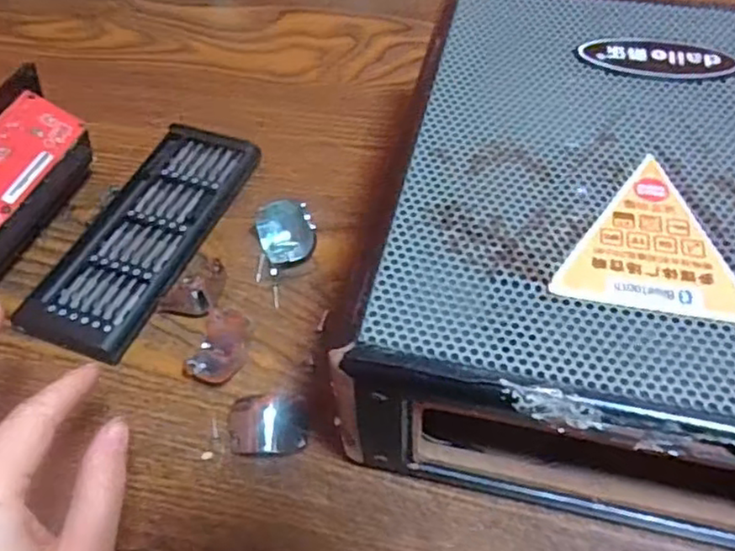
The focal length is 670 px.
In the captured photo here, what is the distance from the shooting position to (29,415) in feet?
0.74

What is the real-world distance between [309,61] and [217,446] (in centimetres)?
28.5

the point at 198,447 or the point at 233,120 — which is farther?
the point at 233,120

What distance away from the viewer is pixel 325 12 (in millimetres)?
511

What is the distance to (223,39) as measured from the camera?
1.611ft

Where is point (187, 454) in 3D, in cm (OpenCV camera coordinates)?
(-8.2, 8.2, 30.6)

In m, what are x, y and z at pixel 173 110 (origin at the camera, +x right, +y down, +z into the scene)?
(-0.129, -0.110, 0.449)

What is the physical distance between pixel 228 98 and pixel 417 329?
0.28 meters

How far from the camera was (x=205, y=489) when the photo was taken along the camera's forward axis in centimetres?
29.7

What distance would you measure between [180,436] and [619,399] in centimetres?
19.7

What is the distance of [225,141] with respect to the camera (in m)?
0.41

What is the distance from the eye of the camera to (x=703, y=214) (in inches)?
10.12

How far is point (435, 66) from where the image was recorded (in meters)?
0.31

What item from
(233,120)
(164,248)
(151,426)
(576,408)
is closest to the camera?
(576,408)

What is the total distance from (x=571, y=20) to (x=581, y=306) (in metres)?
0.17

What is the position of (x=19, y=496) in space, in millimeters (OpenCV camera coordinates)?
(-107, 68, 206)

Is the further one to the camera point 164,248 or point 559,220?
point 164,248

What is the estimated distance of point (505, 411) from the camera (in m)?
0.22

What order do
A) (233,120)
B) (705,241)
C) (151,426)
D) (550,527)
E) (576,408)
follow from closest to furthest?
1. (576,408)
2. (705,241)
3. (550,527)
4. (151,426)
5. (233,120)

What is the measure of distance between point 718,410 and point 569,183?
0.10 meters

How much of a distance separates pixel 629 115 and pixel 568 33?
2.36 inches

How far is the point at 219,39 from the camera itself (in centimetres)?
49.1

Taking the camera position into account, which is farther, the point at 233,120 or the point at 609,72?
the point at 233,120
